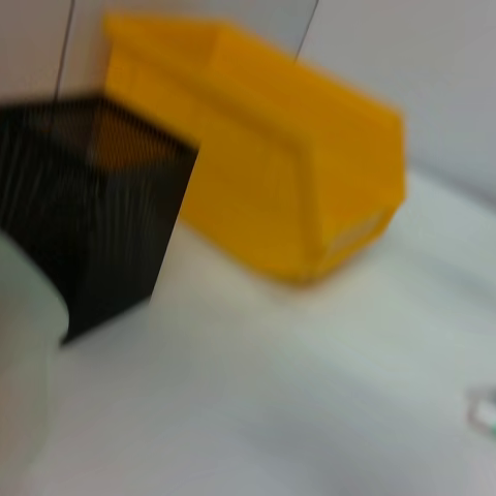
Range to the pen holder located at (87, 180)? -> That's 0.274 metres.
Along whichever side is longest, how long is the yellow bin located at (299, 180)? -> I make the yellow bin located at (299, 180) about 0.241 metres.
